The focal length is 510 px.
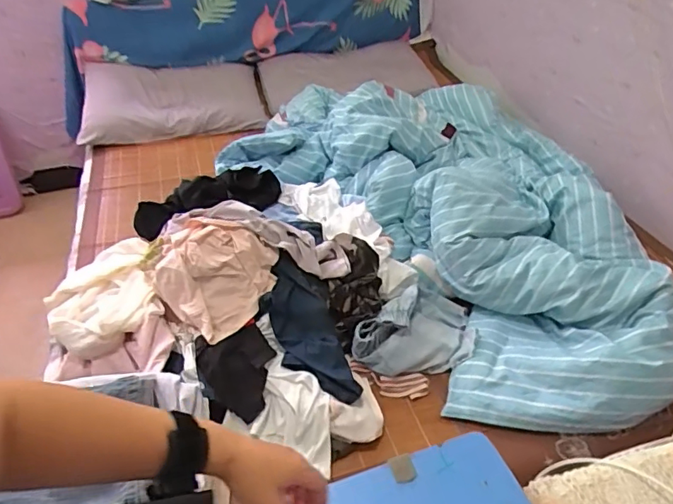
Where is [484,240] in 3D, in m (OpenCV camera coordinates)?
(0.324, -0.026, 1.113)

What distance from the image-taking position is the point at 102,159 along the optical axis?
1.811m

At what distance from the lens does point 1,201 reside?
2.323 meters

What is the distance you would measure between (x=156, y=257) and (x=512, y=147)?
40.68 inches

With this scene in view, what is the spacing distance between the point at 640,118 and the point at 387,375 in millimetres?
989

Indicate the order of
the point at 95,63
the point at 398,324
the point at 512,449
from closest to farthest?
1. the point at 512,449
2. the point at 398,324
3. the point at 95,63

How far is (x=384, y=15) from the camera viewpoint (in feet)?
7.148

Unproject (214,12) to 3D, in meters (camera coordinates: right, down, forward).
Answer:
(-0.502, -0.988, 2.079)

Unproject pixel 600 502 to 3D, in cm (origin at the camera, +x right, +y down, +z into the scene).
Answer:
(28.7, 27.2, 55.3)

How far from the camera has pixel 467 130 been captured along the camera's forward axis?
159.1 centimetres

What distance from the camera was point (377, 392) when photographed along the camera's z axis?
1.046 meters

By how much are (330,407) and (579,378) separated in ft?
1.537

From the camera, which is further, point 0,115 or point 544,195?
point 0,115

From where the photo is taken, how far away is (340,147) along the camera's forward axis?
1461mm

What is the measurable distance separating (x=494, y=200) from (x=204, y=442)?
0.899m

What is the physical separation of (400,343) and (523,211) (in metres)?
0.431

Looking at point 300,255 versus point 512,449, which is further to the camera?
point 300,255

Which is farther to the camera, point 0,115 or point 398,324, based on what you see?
point 0,115

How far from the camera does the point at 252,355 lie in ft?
3.325

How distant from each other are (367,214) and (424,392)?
1.481ft

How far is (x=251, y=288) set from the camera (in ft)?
3.513

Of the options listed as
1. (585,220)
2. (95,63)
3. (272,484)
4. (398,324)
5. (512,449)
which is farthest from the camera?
(95,63)
